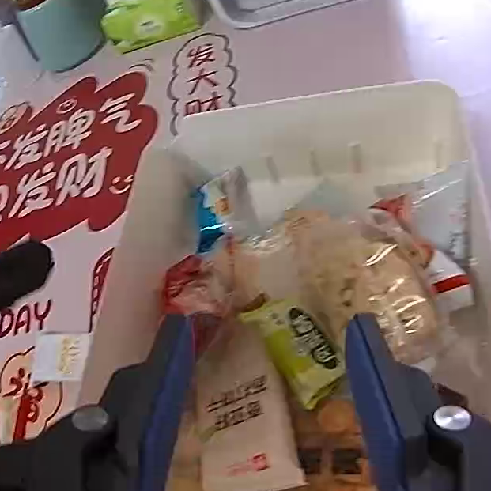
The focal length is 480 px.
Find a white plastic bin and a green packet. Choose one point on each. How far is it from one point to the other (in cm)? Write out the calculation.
White plastic bin: pixel (315, 106), depth ≈ 36.2 cm
Green packet: pixel (303, 348), depth ≈ 27.2 cm
Offset across the image ≈ 15.8 cm
Depth offset = 36.2 − 27.2 = 9.0 cm
Distance = √(offset across the image² + depth offset²) = √(15.8² + 9.0²) = 18.2 cm
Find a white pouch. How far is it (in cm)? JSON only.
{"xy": [243, 423], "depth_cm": 25.2}
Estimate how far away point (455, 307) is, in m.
0.255
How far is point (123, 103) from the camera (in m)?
0.583
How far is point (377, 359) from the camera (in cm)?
9.6
